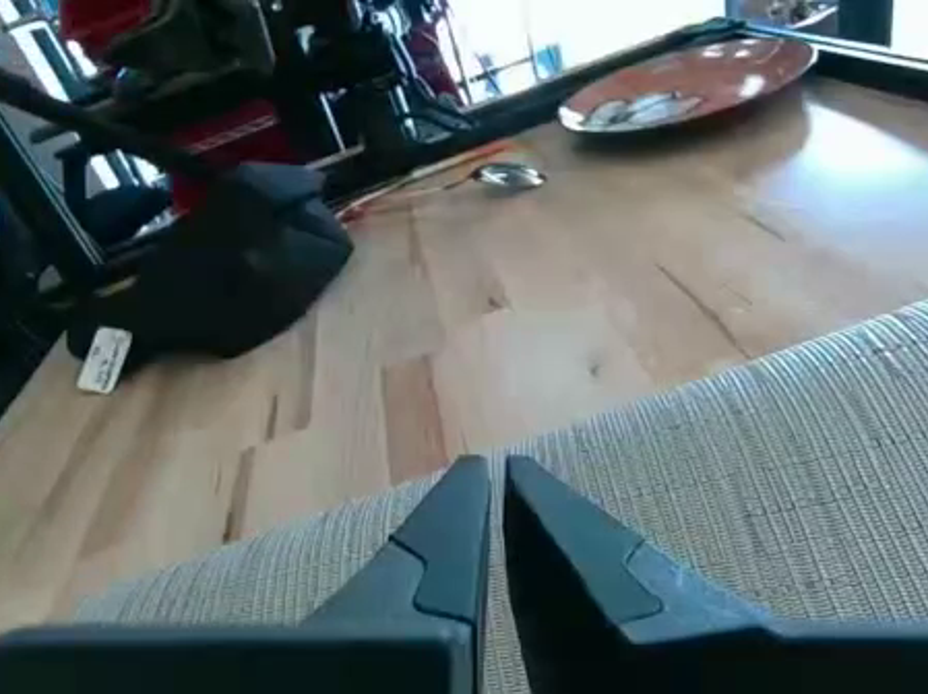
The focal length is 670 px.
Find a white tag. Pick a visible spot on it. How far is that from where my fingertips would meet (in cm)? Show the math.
Where the fingertips would meet: pixel (503, 487), depth ≈ 10.9 cm
White tag: pixel (104, 360), depth ≈ 52.5 cm
Forward = object depth - fingertip depth = 52.5 - 10.9 = 41.6 cm
Right of the fingertips ≈ -27.4 cm
Down from the fingertips ≈ -2.8 cm
Straight-line distance = sqrt(forward^2 + right^2 + down^2) = sqrt(41.6^2 + (-27.4)^2 + (-2.8)^2) = 49.9 cm
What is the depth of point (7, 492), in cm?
43.3
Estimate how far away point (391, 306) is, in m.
0.462
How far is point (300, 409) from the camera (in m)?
0.392
